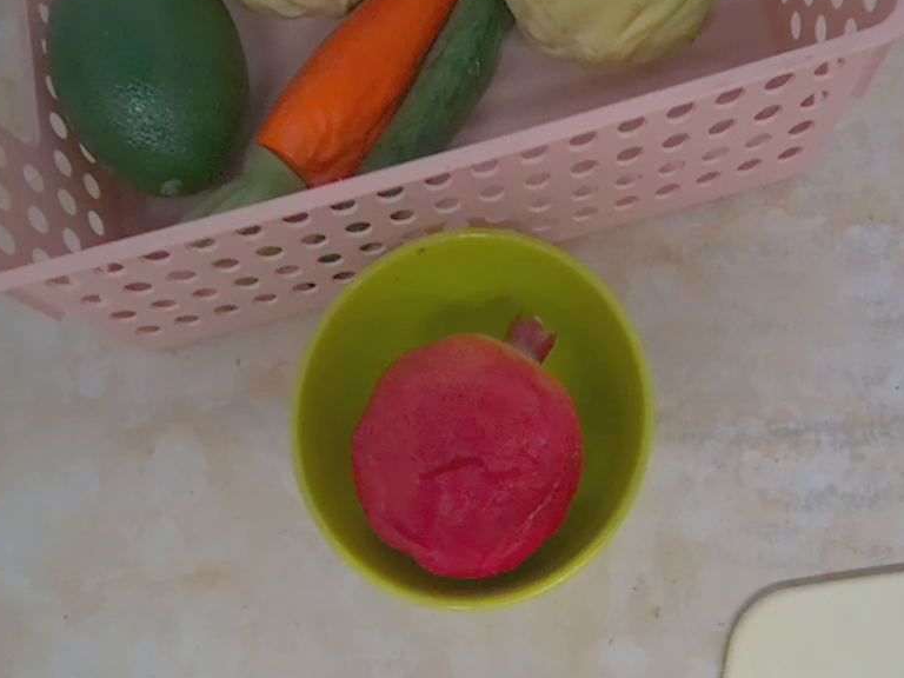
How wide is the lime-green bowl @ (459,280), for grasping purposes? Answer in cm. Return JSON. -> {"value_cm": 10.9}
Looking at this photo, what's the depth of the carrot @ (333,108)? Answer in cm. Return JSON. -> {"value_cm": 28.1}
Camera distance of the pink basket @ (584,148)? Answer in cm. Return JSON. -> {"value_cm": 23.6}
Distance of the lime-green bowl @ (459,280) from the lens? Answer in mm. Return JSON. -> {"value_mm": 261}
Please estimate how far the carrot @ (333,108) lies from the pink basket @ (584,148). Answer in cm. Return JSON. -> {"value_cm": 10.1}
